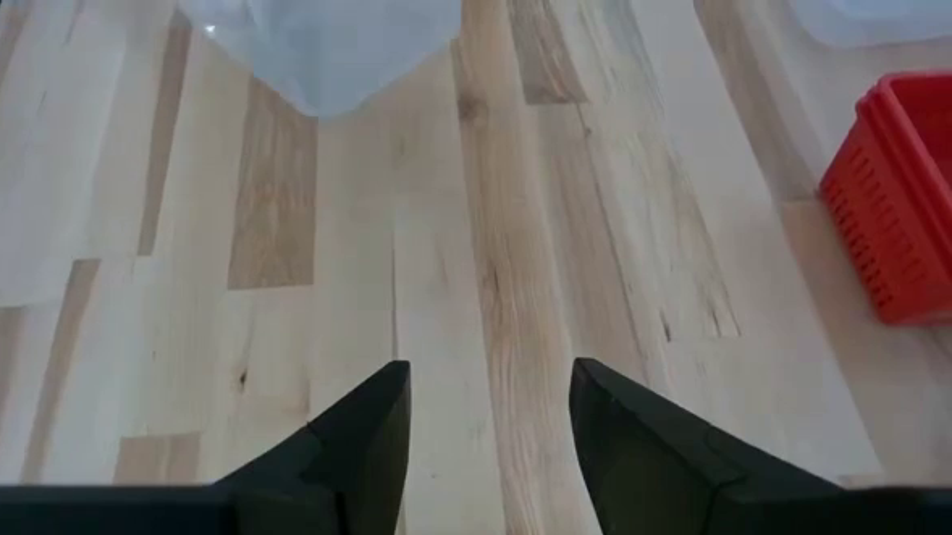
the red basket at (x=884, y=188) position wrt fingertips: Right by 0.198 m, then up by 0.017 m, then forward by 0.154 m.
